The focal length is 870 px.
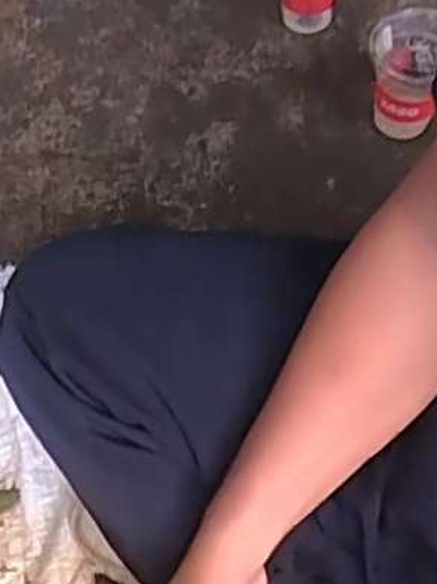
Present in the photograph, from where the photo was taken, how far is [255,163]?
0.93m

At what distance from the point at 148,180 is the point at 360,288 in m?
0.48

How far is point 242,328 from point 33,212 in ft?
1.43

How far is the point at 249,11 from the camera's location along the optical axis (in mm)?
1022

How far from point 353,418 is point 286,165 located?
1.560 ft

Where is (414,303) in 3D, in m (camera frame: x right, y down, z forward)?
(0.104, 0.006, 0.466)

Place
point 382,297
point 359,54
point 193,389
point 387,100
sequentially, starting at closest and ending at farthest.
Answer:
point 382,297 < point 193,389 < point 387,100 < point 359,54

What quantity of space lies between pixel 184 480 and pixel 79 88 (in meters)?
0.59

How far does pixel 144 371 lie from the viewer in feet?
1.74

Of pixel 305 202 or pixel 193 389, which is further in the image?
pixel 305 202

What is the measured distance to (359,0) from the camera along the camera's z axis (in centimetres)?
104.5

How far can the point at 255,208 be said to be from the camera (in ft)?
2.92

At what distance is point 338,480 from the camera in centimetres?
51.7

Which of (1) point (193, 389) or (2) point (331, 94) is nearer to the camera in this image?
(1) point (193, 389)

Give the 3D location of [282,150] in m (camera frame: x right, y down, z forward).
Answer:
(0.068, -0.151, 0.933)

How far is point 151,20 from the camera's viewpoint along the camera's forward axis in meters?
1.03

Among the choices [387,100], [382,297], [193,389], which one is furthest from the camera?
[387,100]

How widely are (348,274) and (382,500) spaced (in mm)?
139

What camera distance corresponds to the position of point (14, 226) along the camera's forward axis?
0.91 m

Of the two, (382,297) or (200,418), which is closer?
(382,297)

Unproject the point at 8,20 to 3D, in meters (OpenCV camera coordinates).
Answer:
(-0.252, -0.325, 1.033)

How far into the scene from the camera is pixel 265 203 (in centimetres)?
89.5

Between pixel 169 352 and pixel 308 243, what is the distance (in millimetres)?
122
